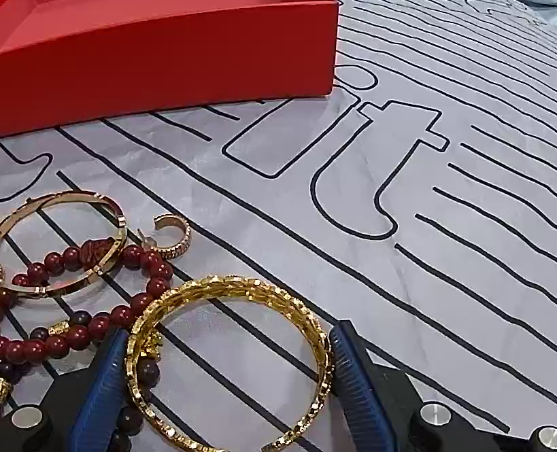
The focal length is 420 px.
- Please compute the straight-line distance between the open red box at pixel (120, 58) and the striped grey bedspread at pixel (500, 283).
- Close to 0.181m.
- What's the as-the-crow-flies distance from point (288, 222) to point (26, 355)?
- Looks like 0.103m.
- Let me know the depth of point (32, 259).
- The camera is 0.143m from point (32, 259).
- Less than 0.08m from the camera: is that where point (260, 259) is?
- No.
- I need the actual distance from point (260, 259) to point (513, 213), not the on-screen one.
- Roughly 0.108m in a straight line.
